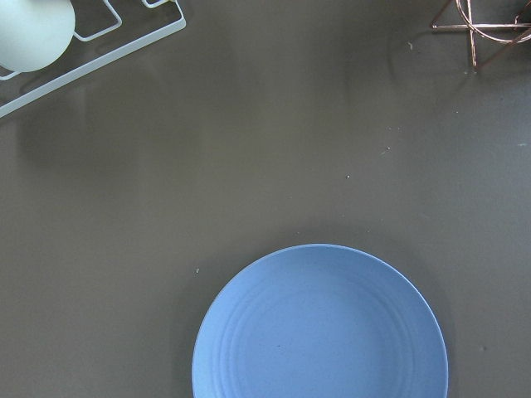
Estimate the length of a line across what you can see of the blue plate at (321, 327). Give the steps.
Actual size ≈ 20.9 cm
Edge pixels: (203, 320), (436, 320)
Apparent size = 436 - 203 = 233 px
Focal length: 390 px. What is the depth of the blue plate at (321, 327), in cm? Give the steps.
Depth = focal length × actual size / apparent size = 390 × 20.9 / 233 = 35.0 cm
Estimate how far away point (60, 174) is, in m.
0.37
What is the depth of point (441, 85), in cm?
38.3
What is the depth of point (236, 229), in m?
0.37
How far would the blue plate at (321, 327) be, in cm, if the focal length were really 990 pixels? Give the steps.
Depth = focal length × actual size / apparent size = 990 × 20.9 / 233 = 88.8 cm
